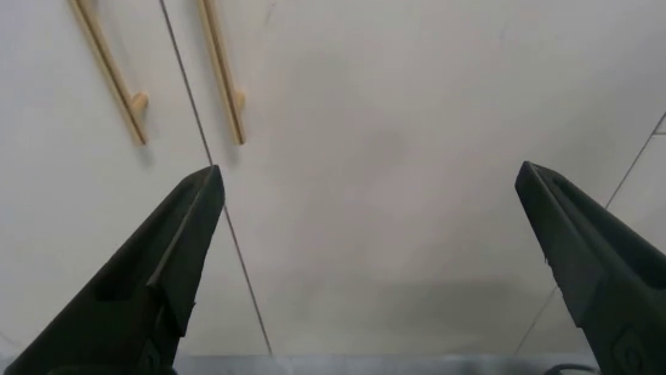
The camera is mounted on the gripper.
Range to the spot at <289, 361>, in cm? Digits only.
78.2
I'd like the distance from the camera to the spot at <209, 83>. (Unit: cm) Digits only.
30.8
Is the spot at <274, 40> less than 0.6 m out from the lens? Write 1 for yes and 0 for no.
1
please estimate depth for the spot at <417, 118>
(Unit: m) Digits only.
0.329
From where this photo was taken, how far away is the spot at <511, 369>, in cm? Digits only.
73.2
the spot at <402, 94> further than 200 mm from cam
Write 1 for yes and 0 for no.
1
